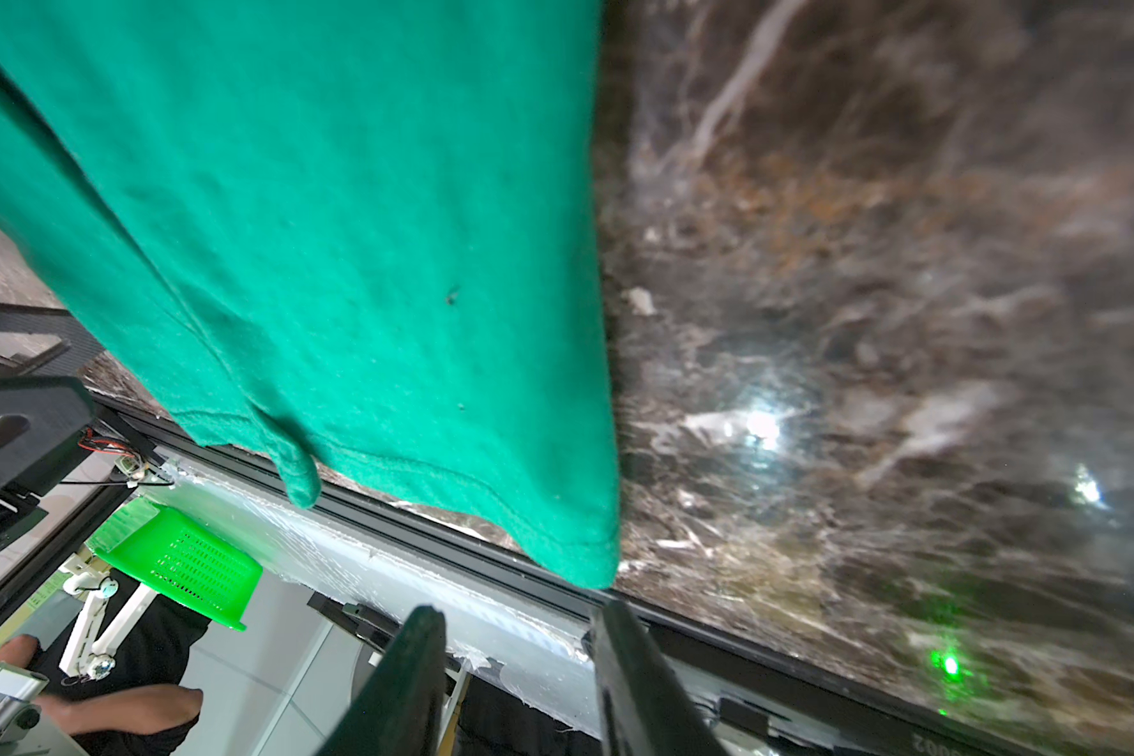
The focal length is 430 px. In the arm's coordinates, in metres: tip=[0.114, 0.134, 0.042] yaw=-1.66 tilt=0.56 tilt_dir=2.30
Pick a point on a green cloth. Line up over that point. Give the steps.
Green cloth: at (288, 187)
Spot straight below the gripper: (563, 510)
Error right in the picture ≈ -0.054 m
Error up in the picture ≈ 0.070 m
Picture right, in the arm's axes = (cos(yaw), sin(yaw)) = (cos(-1.66), sin(-1.66)) = (-0.089, -0.996)
Picture up, in the arm's axes = (-sin(yaw), cos(yaw)) = (0.996, -0.089)
Move = error right · picture right + error up · picture up = -0.054 · (-0.089, -0.996) + 0.070 · (0.996, -0.089) = (0.075, 0.048) m
New position = tip + move = (0.114, 0.134) + (0.075, 0.048) = (0.189, 0.182) m
Length of the move = √(0.075² + 0.048²) = 0.089 m
Lined up before the move (within 0.02 m)? 0.089 ≥ 0.02, so no
